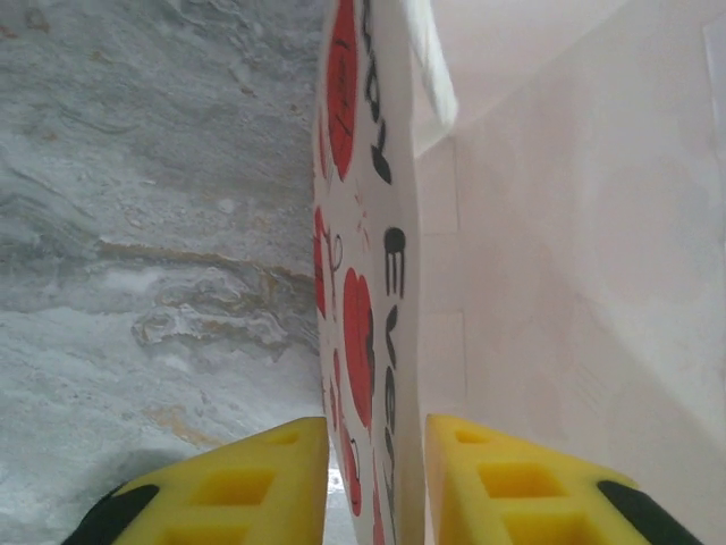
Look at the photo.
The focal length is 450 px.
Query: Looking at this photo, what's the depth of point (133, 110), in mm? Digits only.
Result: 301
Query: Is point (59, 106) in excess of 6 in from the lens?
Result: Yes
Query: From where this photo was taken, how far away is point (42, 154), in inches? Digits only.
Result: 11.5
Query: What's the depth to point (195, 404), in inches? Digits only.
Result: 12.4
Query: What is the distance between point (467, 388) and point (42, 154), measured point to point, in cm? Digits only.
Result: 34.3
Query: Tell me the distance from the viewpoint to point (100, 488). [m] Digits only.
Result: 0.304
